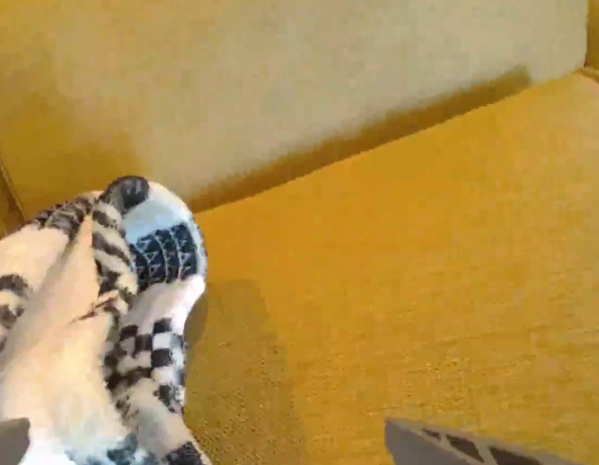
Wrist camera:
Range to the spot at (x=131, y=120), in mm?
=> About 505 mm from the camera.
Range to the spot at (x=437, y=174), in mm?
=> About 360 mm from the camera.
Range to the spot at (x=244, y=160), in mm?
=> About 499 mm from the camera.
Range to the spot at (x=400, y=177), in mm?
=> About 370 mm from the camera.
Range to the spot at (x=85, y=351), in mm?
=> About 144 mm from the camera.
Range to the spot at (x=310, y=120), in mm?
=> About 486 mm from the camera.
